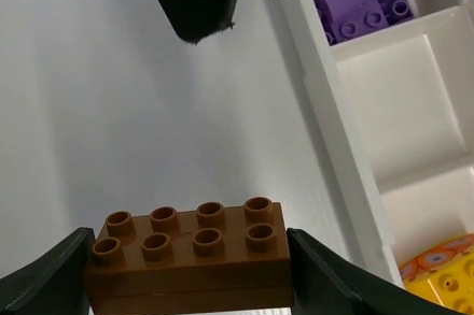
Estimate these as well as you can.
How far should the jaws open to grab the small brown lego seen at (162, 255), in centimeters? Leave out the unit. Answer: 3.3
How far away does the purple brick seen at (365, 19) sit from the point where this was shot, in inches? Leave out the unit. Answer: 9.7
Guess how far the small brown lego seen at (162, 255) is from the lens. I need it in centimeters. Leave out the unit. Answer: 12.5
